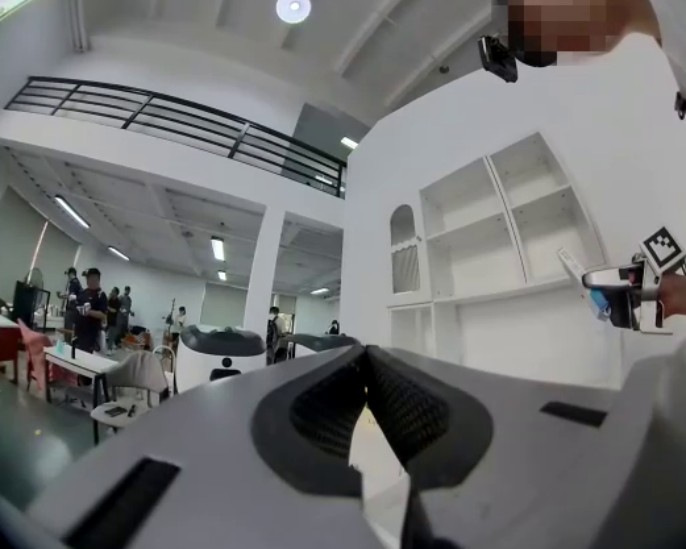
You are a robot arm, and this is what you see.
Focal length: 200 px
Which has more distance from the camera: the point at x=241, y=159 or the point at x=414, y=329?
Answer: the point at x=241, y=159
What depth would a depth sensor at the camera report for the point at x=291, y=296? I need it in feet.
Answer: 19.2 feet
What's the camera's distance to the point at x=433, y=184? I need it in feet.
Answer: 3.1 feet
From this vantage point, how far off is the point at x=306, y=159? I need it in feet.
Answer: 9.0 feet
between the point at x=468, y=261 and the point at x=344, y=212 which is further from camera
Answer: the point at x=344, y=212
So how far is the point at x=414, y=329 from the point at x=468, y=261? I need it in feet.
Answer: 1.7 feet
